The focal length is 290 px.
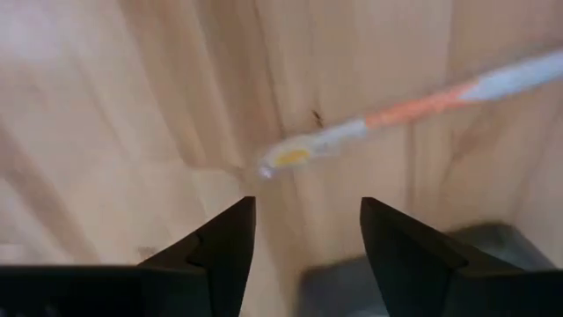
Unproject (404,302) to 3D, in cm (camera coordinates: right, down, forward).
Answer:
(3.3, 3.8, 7.5)

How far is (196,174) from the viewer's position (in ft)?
0.72

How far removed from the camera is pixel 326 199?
0.696ft

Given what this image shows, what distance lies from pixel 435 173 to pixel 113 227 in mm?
273

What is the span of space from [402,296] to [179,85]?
0.17 metres

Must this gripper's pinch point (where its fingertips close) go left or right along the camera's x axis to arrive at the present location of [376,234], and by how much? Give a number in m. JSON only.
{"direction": "right", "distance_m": 0.020}

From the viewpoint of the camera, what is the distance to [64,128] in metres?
0.21

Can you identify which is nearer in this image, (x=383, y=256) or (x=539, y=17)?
(x=383, y=256)

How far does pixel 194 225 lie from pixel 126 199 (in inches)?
2.45

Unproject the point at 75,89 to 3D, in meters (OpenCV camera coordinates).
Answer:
(-0.143, -0.049, 0.197)

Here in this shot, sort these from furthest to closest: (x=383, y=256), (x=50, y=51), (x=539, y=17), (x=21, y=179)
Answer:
(x=21, y=179) → (x=50, y=51) → (x=539, y=17) → (x=383, y=256)

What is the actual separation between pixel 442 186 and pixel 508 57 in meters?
0.08

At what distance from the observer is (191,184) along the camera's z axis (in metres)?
0.23

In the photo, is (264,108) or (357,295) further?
(357,295)

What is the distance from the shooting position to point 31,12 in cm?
17.5

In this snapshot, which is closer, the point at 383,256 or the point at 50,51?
the point at 383,256

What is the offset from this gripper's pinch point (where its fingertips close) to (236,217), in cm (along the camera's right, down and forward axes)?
(-2.4, -0.2, -2.4)

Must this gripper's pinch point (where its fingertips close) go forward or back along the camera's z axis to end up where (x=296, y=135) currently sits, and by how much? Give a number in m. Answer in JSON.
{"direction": "forward", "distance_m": 0.080}

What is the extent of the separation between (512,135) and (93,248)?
0.36m

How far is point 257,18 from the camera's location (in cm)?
15.8

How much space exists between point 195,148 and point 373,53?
0.436 ft

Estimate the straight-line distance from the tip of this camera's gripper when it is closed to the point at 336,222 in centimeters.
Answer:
12.1

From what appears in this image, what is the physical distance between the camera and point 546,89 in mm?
154

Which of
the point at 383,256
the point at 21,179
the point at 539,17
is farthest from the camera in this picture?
the point at 21,179

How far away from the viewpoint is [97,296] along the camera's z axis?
1.44 inches

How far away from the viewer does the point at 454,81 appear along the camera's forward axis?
0.520ft

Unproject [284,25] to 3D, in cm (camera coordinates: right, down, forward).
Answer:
(0.2, -7.4, 15.8)
